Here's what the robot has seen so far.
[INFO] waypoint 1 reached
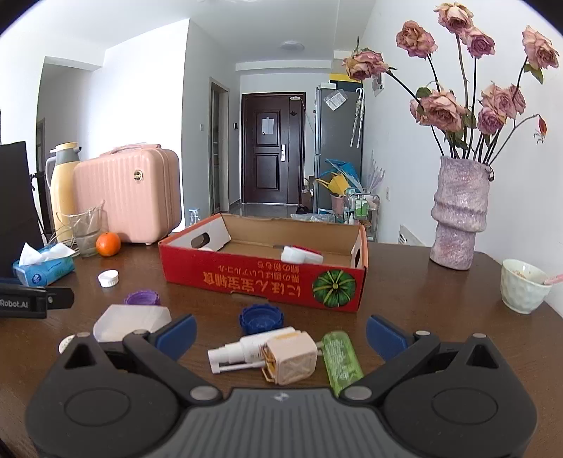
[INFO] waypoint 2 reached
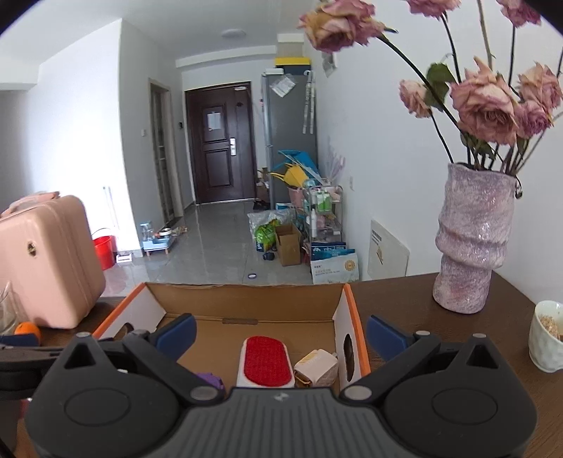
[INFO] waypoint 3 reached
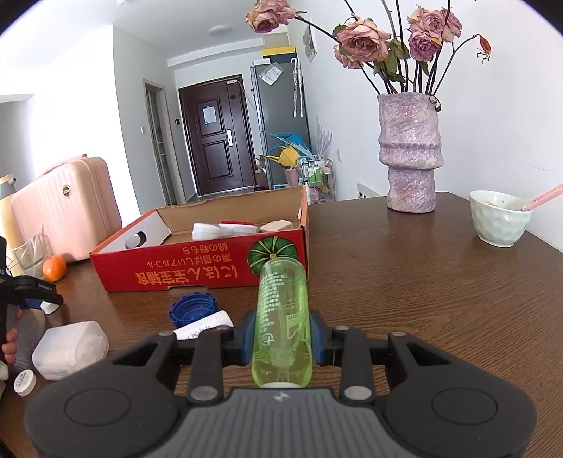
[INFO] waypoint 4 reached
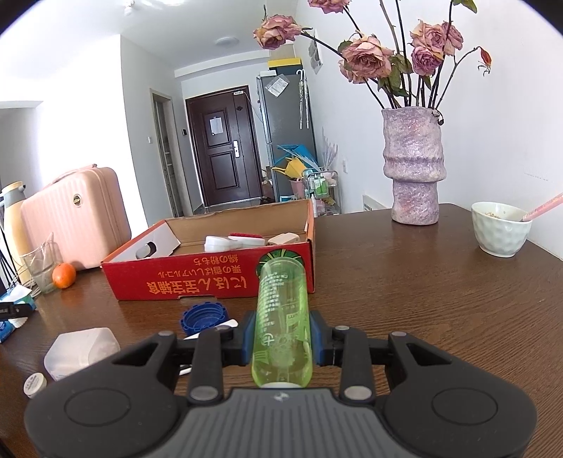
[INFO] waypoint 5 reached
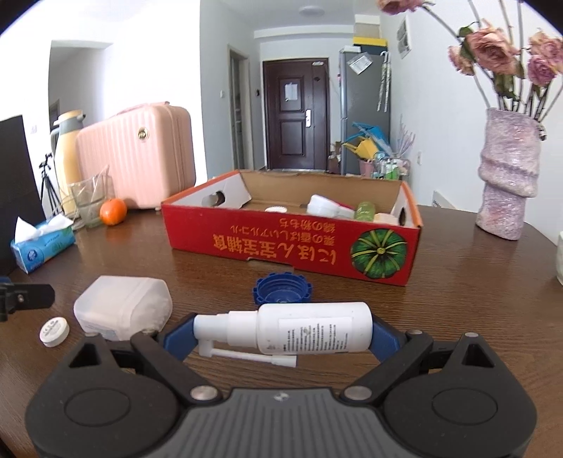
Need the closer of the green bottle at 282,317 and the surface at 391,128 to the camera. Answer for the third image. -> green bottle at 282,317
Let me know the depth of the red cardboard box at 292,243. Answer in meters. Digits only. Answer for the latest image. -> 0.284
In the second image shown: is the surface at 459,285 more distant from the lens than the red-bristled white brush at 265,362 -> Yes.
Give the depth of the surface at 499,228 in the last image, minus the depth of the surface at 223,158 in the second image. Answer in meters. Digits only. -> -3.900
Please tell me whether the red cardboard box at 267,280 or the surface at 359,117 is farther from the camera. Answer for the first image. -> surface at 359,117
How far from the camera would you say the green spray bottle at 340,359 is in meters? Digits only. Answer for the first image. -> 0.229
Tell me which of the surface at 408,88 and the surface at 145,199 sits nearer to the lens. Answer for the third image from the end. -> surface at 408,88
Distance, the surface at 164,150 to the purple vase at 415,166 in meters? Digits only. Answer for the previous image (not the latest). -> 3.753
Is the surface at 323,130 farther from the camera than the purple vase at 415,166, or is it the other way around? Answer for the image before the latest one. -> surface at 323,130
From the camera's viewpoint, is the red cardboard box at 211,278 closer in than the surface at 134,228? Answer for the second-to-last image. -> Yes.
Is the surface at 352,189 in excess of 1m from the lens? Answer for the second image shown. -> Yes.
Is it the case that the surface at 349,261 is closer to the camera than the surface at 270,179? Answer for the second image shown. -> Yes.
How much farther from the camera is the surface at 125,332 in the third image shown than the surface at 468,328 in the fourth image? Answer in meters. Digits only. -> 0.052
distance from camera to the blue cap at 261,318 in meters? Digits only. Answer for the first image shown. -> 0.322
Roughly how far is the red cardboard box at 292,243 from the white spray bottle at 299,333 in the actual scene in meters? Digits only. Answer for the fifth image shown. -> 0.175
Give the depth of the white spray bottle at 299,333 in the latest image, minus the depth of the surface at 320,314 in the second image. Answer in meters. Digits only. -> -0.266
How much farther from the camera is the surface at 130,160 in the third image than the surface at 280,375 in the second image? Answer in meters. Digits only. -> 2.130
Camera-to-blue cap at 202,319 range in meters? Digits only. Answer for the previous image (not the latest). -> 0.287
